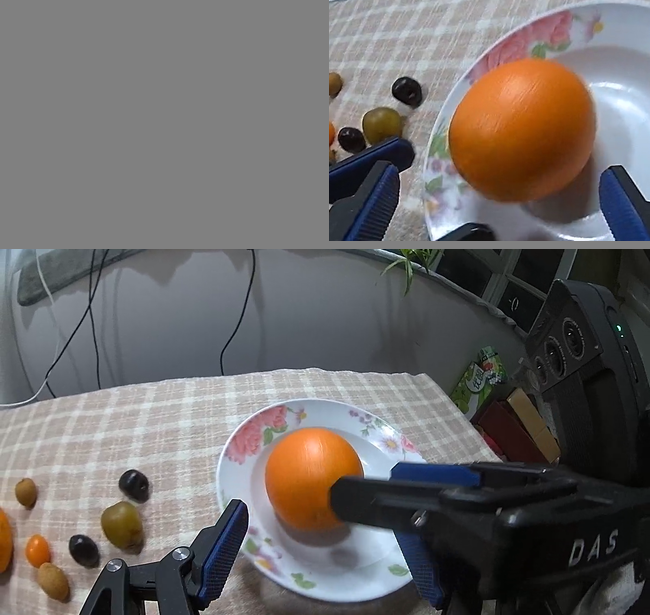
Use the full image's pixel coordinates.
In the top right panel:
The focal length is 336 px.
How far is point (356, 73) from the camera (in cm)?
34.2
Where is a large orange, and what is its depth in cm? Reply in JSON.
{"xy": [521, 128], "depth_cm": 12.9}
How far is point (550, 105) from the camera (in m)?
0.132
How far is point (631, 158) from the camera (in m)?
0.162
